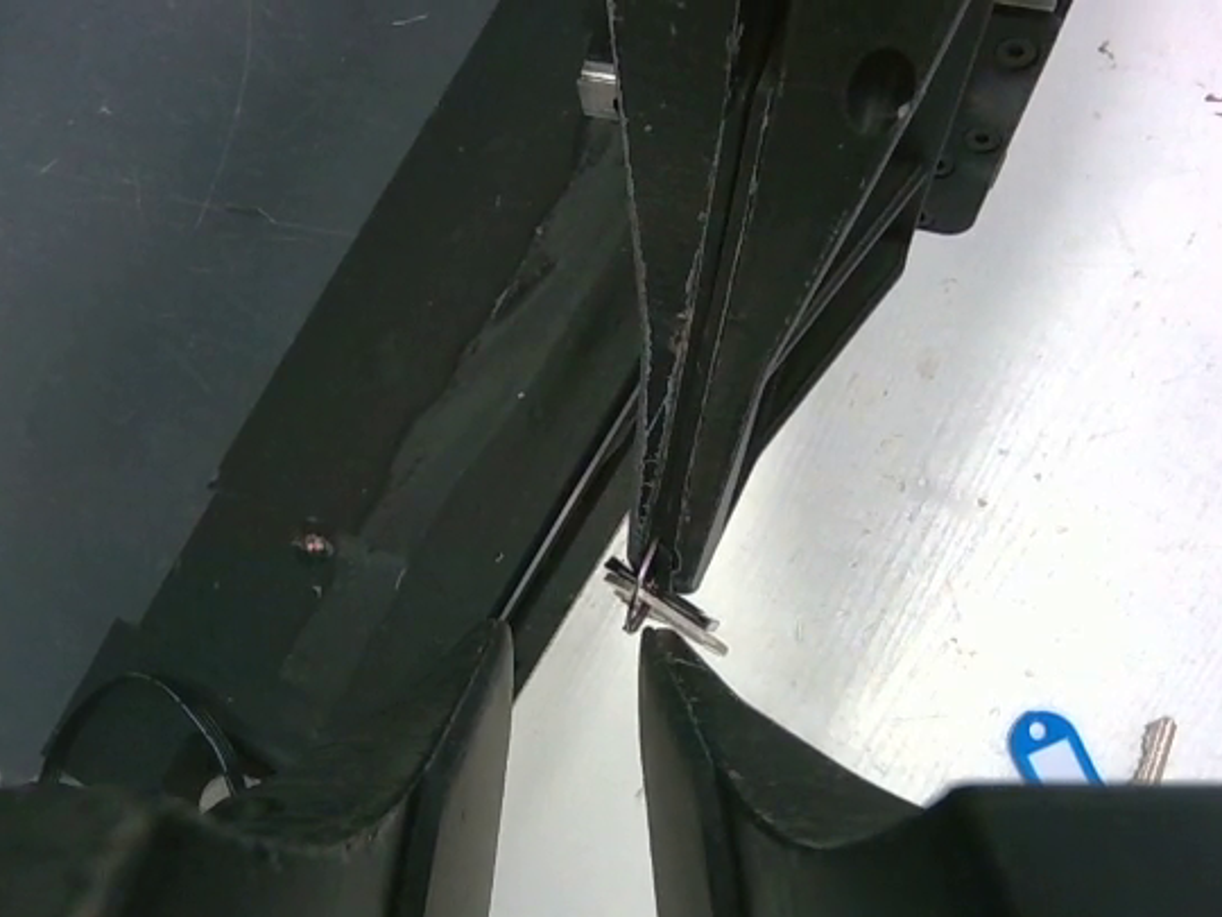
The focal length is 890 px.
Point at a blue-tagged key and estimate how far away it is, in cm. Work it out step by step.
Pixel: (1044, 746)
Edges: (1010, 747), (1085, 747)
Apparent span = 1085 − 1010 = 75 px
Physical span ≈ 2.4 cm
Distance = focal length × physical span ÷ apparent span = 890 × 2.4 ÷ 75 = 28.5 cm
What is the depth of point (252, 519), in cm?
35.9
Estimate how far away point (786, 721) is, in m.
0.312
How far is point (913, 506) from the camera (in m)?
0.314
